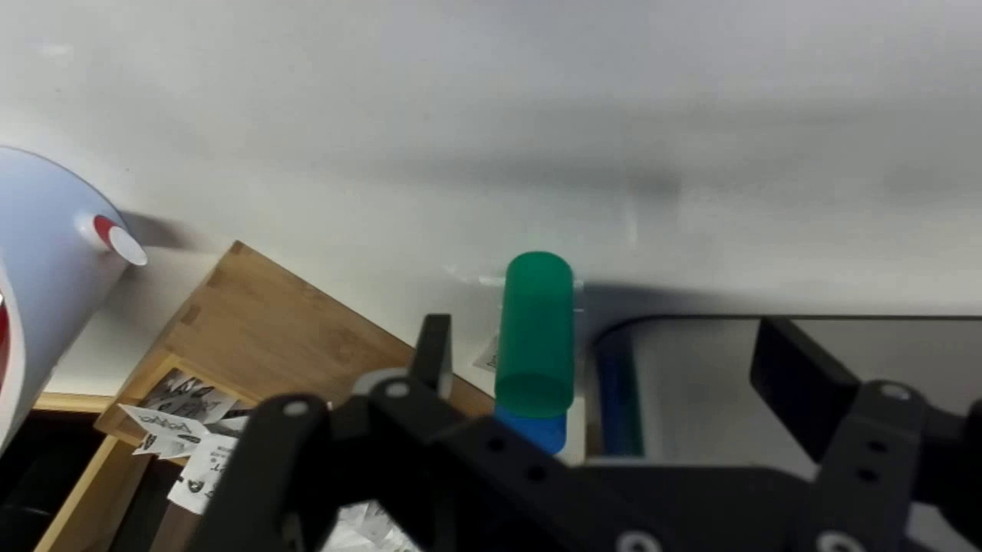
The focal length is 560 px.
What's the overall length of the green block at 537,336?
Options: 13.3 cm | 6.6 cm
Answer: 6.6 cm
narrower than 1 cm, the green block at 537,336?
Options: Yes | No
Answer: No
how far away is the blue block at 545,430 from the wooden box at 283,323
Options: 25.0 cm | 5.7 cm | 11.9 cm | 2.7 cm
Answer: 11.9 cm
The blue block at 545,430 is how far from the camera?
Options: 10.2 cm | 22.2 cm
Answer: 22.2 cm
